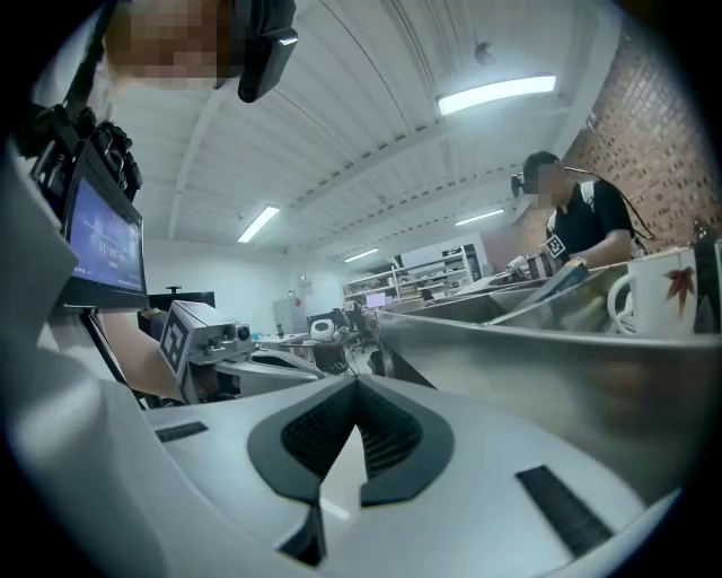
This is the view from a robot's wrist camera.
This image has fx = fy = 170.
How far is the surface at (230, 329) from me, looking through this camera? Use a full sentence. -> The surface at (230, 329) is at a depth of 0.17 m.
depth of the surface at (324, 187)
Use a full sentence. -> From the lens, the surface at (324, 187) is about 2.14 m away.
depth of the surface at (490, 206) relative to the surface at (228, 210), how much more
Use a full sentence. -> The depth of the surface at (490, 206) minus the depth of the surface at (228, 210) comes out to 0.91 m.
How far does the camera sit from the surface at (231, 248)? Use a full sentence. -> The distance from the camera to the surface at (231, 248) is 2.92 m.
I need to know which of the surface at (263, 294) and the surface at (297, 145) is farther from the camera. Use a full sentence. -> Between the surface at (263, 294) and the surface at (297, 145), the object deeper in the scene is the surface at (263, 294).
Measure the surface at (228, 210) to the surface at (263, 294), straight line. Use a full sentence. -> The actual distance between the surface at (228, 210) and the surface at (263, 294) is close to 1.77 m.
